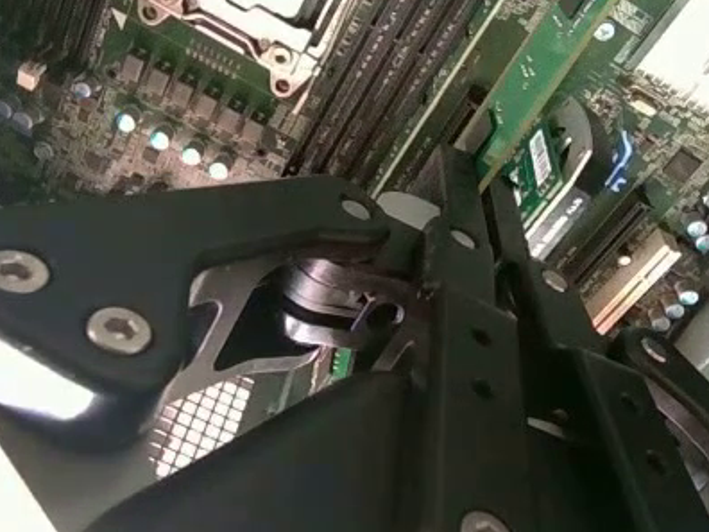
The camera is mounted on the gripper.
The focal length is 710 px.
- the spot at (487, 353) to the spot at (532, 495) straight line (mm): 23
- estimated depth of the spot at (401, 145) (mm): 282
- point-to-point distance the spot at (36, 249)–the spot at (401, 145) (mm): 213
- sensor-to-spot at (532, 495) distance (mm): 73
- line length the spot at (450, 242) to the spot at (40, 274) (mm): 66
